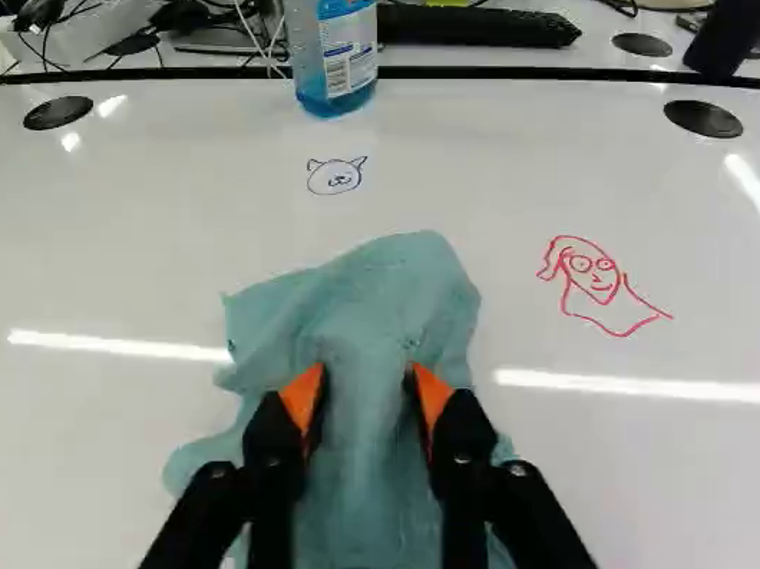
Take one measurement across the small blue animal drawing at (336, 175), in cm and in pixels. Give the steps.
Actual span ≈ 5.3 cm
Opposite edges: (308, 177), (360, 174)
Apparent span = √((360 - 308)² + (177 - 174)²) = 52 px
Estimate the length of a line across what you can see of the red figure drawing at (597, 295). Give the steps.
Actual span ≈ 8.9 cm
Opposite edges: (548, 248), (634, 330)
Apparent span = √((634 - 548)² + (330 - 248)²) = 119 px
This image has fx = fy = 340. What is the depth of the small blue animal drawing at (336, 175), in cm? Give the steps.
Depth = focal length × actual span / apparent span = 340 × 5.3 / 52 = 34.7 cm
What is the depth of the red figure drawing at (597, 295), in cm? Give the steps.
Depth = focal length × actual span / apparent span = 340 × 8.9 / 119 = 25.4 cm
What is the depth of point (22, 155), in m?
0.392
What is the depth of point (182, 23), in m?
0.541
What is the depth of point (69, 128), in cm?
42.3
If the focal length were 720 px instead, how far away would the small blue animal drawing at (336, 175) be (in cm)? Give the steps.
Depth = focal length × actual span / apparent span = 720 × 5.3 / 52 = 73.4 cm
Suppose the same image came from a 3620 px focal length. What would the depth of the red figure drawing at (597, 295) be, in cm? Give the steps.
Depth = focal length × actual span / apparent span = 3620 × 8.9 / 119 = 270.7 cm
